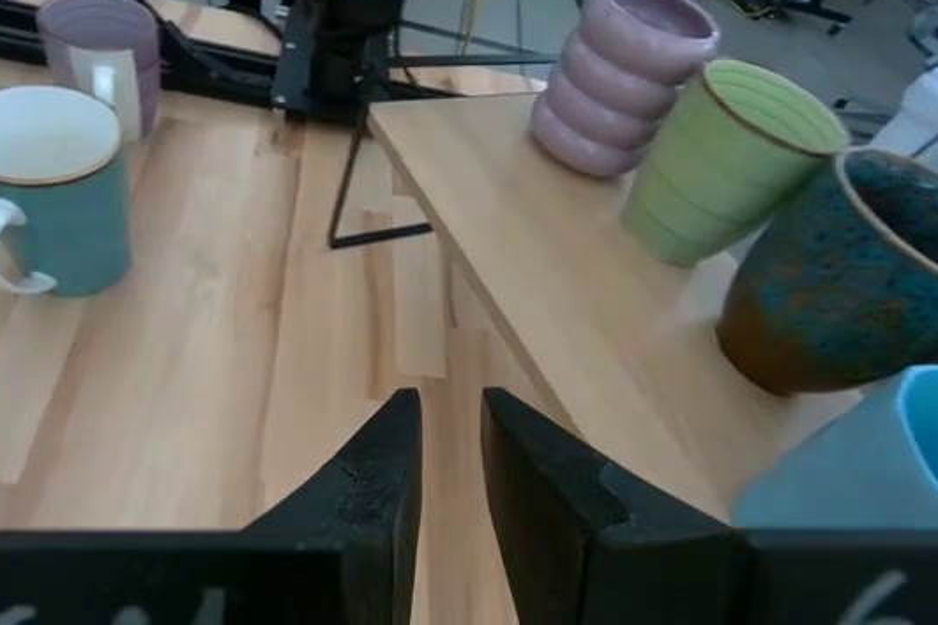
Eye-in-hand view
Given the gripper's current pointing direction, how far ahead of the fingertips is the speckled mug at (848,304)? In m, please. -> 0.141 metres
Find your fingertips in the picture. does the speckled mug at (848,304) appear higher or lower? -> higher
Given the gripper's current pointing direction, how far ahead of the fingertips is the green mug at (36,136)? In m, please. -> 0.264 metres
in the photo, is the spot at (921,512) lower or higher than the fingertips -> lower
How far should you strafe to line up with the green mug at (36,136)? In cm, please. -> left 23.3 centimetres
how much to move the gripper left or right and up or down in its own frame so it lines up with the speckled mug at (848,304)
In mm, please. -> right 188 millimetres; down 30 millimetres
